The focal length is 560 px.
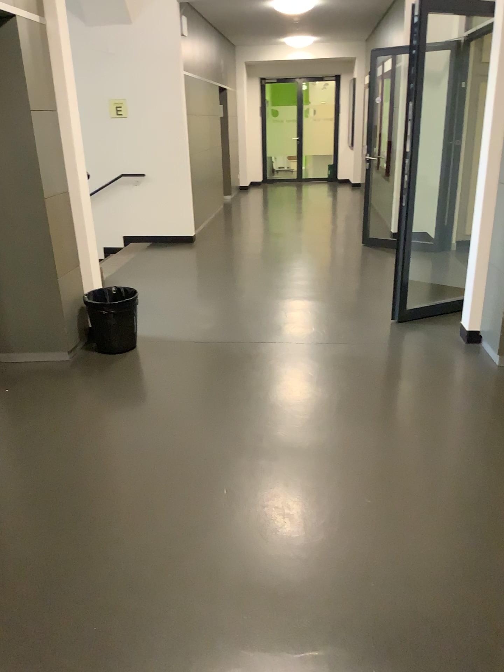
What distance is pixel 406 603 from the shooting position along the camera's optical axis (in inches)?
71.8

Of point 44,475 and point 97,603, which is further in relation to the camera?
point 44,475

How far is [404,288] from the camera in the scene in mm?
4336

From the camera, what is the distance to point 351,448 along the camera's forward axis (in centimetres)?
270

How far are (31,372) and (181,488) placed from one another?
1706mm

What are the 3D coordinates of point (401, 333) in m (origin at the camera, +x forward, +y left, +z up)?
(4.09, -1.10, -0.03)

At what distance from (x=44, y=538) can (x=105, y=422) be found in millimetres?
896

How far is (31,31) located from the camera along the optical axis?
3279mm

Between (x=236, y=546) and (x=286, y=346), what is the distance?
1988mm

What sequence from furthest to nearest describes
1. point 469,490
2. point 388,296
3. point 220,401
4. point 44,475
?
point 388,296 → point 220,401 → point 44,475 → point 469,490

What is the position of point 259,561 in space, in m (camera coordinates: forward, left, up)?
(2.02, -0.03, -0.84)

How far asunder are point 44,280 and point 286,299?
2112 mm

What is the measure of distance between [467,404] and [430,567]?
131 cm

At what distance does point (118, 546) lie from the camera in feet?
6.95

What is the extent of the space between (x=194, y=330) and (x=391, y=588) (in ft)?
8.88

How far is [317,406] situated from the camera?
3109 mm

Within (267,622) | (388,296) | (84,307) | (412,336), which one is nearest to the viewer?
(267,622)

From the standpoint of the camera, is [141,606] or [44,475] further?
[44,475]

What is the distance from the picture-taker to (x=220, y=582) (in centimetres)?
193

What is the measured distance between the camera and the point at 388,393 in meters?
3.22

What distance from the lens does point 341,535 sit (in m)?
2.14

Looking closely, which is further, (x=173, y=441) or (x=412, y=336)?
(x=412, y=336)

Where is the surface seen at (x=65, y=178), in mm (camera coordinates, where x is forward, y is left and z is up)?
(3664, 1215, 984)
